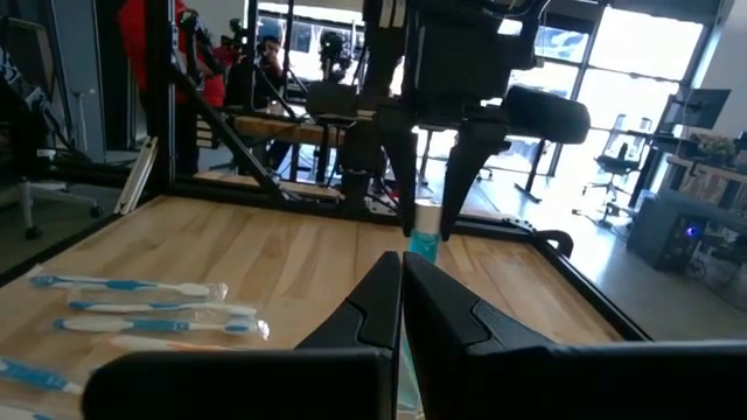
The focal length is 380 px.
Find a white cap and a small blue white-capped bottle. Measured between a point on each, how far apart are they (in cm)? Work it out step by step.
White cap: pixel (426, 205), depth ≈ 26.5 cm
Small blue white-capped bottle: pixel (426, 232), depth ≈ 26.6 cm
Offset in the image plane ≈ 1.9 cm
Depth offset = 26.6 - 26.5 = 0.1 cm
Straight-line distance = √(offset in the image plane² + depth offset²) = √(1.9² + 0.1²) = 1.9 cm
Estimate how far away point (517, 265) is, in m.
0.646
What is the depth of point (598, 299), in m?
0.546
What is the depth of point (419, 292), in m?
0.084
